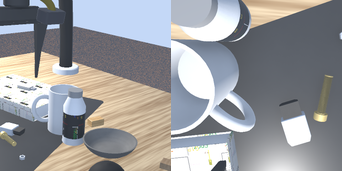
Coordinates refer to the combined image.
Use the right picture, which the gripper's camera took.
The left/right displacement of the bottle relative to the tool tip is 55 millimetres left.
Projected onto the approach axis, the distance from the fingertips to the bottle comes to 15 millimetres.
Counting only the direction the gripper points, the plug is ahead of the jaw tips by 103 millimetres.
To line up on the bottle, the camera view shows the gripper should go up.
